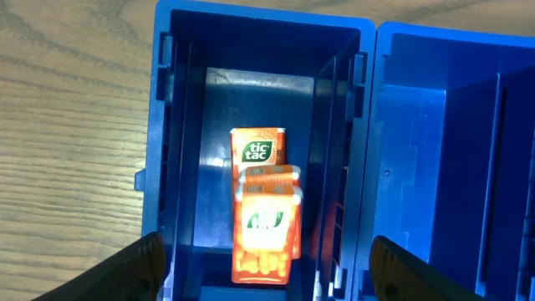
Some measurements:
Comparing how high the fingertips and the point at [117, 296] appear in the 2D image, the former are higher.
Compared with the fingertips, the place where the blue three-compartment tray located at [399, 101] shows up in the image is higher.
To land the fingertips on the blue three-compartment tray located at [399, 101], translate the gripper 9 cm right, 2 cm up and 13 cm forward.
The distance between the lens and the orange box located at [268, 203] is 15 cm.
